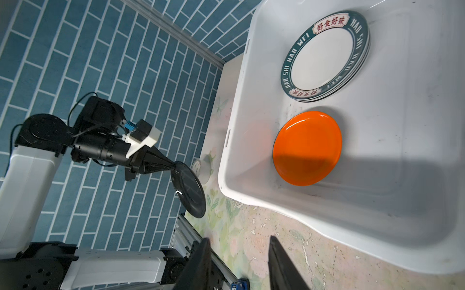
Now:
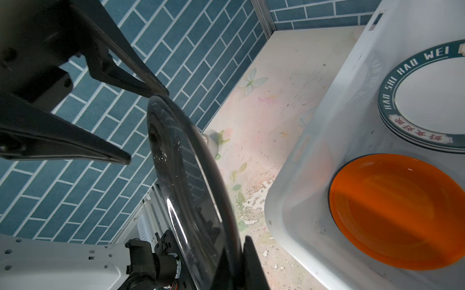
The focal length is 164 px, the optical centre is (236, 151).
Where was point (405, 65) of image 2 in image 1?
[290, 54]
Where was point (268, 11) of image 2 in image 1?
[214, 54]
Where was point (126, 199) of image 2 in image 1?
[161, 233]
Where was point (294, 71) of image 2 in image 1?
hidden
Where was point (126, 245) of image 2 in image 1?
[160, 251]
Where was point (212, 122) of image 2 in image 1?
[203, 148]
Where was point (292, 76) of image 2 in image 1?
hidden
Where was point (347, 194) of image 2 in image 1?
[283, 153]
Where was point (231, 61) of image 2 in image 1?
[202, 100]
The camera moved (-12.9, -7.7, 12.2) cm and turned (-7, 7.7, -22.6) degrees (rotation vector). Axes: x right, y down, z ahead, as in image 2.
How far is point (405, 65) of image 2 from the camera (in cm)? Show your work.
Match in image 1: (290, 54)
Lens distortion: small, but non-square pixels can throw off triangulation
Depth ≈ 29.3 cm
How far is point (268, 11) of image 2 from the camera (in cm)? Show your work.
Match in image 1: (214, 54)
Lens distortion: small, but non-square pixels can throw off triangulation
Depth ≈ 60.5 cm
